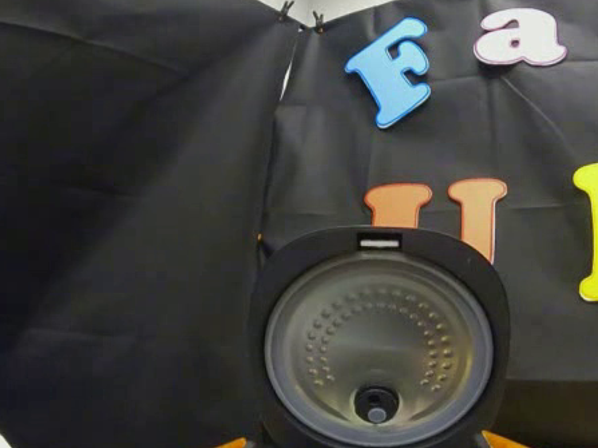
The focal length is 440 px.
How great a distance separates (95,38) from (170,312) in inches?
27.70

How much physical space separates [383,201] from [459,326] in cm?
65.3

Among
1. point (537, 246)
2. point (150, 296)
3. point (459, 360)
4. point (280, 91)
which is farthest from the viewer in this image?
point (280, 91)

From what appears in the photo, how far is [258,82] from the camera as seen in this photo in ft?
3.66

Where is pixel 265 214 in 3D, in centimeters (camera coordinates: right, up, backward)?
(-8.6, 2.8, -108.5)

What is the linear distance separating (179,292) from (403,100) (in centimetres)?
72.5

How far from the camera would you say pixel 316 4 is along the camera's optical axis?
1664 mm

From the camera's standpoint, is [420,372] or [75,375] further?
[75,375]

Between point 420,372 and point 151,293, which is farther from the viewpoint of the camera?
point 151,293

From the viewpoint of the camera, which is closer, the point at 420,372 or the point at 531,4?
the point at 420,372

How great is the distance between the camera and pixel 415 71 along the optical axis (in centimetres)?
95.4

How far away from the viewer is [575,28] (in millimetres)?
703

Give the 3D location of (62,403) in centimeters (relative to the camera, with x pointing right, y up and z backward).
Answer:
(-50.4, -38.9, -69.8)

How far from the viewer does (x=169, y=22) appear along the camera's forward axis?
88.4 centimetres

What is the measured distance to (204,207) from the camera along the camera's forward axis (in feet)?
3.23

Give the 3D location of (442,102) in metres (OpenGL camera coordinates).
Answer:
(0.317, 0.325, -0.900)

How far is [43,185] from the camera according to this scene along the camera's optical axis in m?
0.73

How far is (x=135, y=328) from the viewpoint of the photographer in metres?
0.84

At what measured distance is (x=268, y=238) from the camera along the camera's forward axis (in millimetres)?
1062

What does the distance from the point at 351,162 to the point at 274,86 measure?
1.202 ft

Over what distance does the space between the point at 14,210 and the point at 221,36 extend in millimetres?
693

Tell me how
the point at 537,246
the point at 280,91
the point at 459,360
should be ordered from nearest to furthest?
the point at 459,360, the point at 537,246, the point at 280,91

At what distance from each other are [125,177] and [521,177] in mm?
811
